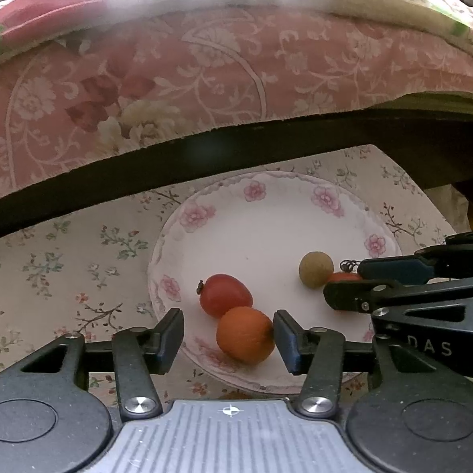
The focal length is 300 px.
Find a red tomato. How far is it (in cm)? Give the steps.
Pixel: (223, 293)
Opposite edges: (200, 302), (245, 286)
Size in pixels = sqrt((245 - 200)^2 + (302 - 286)^2) = 48 px
True size: about 3.1 cm
Depth = focal length * true size / size in pixels = 300 * 3.1 / 48 = 19.4 cm
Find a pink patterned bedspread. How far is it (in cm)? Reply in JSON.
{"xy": [85, 96], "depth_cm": 21.2}
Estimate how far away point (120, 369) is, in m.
0.079
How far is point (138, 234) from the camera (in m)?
0.262
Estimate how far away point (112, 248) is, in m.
0.252
